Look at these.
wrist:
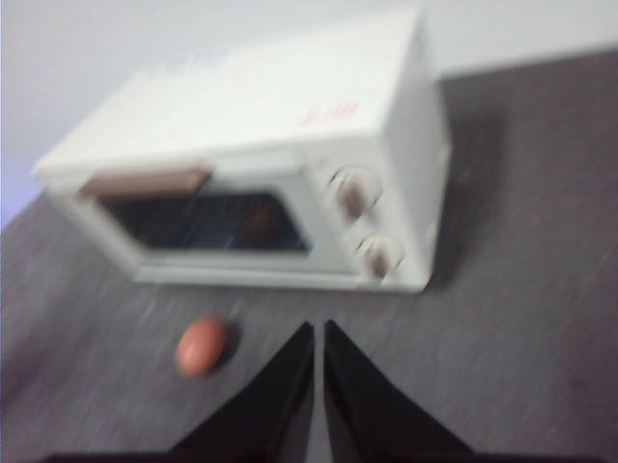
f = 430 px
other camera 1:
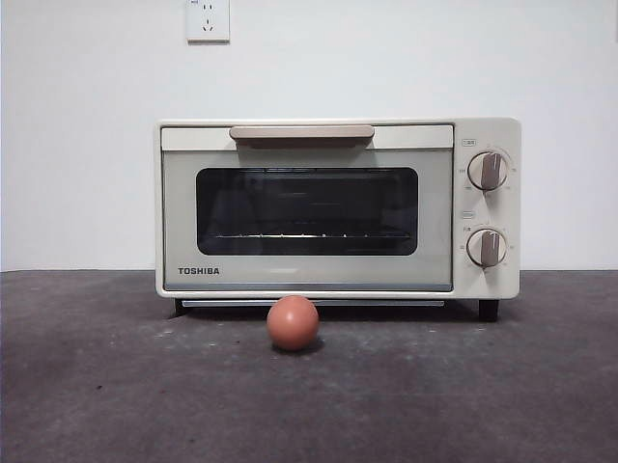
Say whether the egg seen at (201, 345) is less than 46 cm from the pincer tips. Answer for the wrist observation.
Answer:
yes
